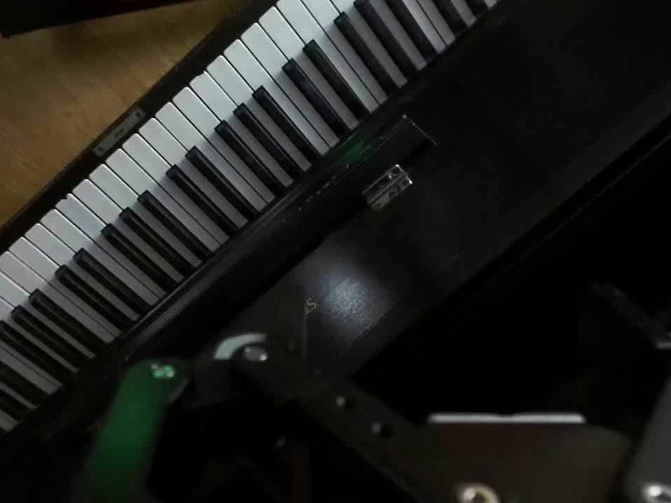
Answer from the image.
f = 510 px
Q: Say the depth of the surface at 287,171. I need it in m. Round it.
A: 0.58 m.
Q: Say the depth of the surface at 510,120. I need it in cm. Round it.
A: 47 cm.
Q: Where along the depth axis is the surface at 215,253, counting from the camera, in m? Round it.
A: 0.59 m.
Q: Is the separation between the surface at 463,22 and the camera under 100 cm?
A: Yes.
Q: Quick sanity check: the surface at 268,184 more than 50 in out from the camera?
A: No.
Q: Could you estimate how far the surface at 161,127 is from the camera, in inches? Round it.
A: 21 in.
